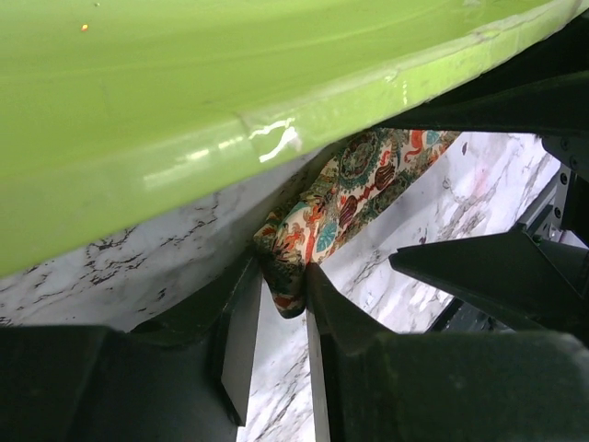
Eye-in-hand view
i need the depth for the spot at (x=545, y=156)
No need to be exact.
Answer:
Estimated at 43 cm.
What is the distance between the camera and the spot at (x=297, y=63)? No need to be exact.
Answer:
The depth is 14 cm.
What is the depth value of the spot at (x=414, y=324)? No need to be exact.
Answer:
That's 29 cm.
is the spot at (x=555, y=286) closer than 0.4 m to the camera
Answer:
yes
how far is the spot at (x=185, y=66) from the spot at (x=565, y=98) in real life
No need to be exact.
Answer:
Looks like 12 cm.
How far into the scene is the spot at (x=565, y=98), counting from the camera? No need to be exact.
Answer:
Close to 11 cm.
